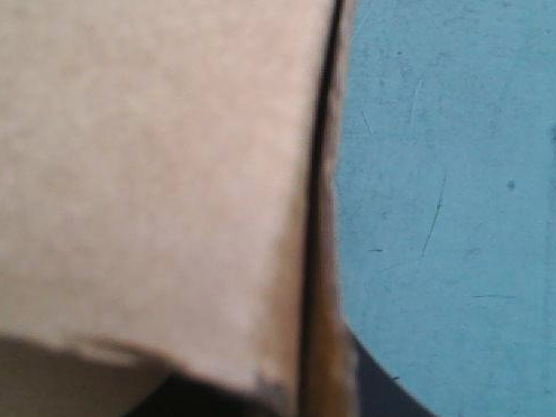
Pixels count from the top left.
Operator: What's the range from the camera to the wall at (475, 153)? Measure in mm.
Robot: 277
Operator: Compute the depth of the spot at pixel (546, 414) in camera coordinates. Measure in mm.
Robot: 250
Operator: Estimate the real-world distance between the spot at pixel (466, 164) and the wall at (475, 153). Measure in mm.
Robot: 8
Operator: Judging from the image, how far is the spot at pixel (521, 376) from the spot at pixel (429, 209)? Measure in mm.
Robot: 83
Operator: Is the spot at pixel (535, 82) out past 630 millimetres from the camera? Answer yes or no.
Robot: no
